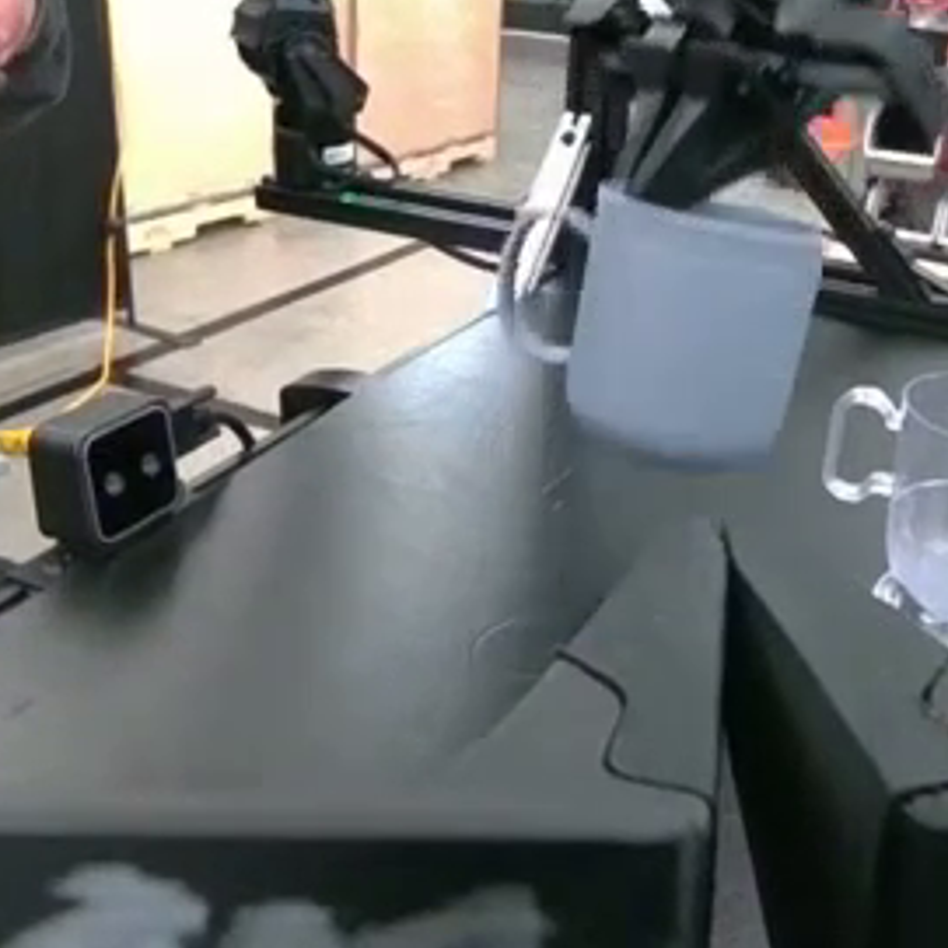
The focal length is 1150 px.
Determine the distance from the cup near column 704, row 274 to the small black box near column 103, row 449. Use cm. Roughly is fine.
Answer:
22 centimetres
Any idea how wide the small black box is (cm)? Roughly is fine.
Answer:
5 centimetres
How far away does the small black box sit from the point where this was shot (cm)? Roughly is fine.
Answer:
41 centimetres
